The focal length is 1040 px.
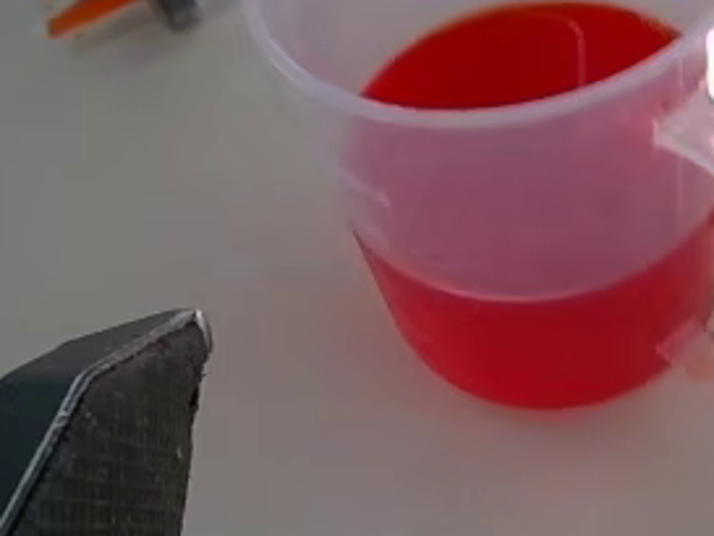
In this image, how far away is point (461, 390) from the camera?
254mm

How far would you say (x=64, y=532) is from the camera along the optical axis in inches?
2.72

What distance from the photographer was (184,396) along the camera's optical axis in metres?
0.096

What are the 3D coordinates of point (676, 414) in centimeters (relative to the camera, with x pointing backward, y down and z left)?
(-23.6, 3.5, -7.6)

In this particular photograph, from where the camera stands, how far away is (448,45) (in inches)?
9.29

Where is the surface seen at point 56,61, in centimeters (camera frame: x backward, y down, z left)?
(-37.0, -7.2, 10.4)

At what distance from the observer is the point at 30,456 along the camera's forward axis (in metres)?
0.069

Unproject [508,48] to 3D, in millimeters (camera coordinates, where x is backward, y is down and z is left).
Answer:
(-235, -51, -35)

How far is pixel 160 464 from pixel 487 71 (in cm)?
16.7

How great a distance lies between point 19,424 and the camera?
0.238ft

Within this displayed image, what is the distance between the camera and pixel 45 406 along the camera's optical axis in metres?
0.074

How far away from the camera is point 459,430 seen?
24.8cm

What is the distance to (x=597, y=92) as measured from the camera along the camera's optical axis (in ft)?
0.527
